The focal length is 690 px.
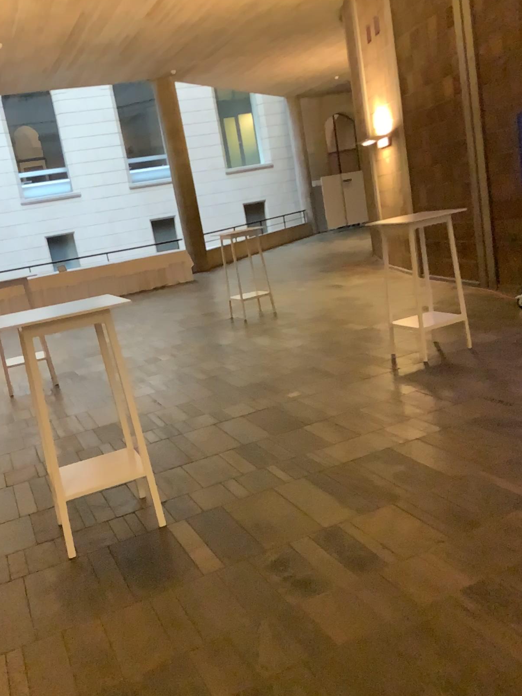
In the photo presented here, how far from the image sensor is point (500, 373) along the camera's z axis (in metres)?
4.92

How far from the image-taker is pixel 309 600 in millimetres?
2634

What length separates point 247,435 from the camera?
461cm

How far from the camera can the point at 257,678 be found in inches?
88.6

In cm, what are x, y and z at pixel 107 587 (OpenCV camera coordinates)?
(-67, 105, 299)

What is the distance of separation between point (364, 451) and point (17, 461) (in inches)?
95.0

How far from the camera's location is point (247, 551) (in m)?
3.10

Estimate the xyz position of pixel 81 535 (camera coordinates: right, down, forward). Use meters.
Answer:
(-0.92, 0.97, 3.55)

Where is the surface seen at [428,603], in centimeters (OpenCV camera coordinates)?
(61, 93, 248)

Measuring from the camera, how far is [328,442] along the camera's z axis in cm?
426

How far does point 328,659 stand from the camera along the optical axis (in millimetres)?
2288

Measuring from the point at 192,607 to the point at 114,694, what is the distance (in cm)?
50

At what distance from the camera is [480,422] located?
163 inches

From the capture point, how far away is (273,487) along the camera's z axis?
148 inches

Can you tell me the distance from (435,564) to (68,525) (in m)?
1.95

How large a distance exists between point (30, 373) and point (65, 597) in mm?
1029
